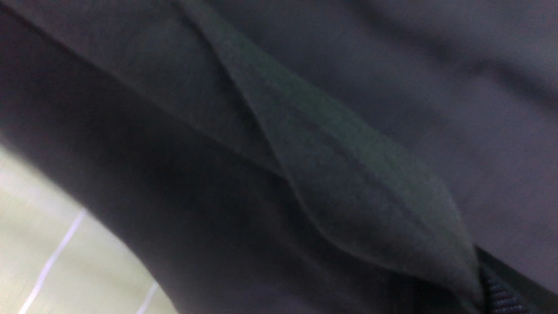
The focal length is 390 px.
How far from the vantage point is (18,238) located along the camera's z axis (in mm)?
186

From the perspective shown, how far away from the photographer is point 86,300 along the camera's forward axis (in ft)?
0.637

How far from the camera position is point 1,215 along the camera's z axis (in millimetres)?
183

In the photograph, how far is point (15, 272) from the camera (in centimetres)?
19.1

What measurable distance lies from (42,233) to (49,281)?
25 millimetres

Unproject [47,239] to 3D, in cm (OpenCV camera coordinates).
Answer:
(-11.2, 3.5, 18.6)

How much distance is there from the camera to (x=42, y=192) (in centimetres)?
18.1

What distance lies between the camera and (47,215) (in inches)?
7.23

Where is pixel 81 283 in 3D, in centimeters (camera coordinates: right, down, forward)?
(-9.9, 5.8, 19.2)

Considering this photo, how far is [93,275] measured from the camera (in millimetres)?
192

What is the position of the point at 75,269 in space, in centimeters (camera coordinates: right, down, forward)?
(-10.1, 5.1, 19.1)

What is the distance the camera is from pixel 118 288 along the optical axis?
0.640 ft

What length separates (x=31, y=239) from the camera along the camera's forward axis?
0.610 feet
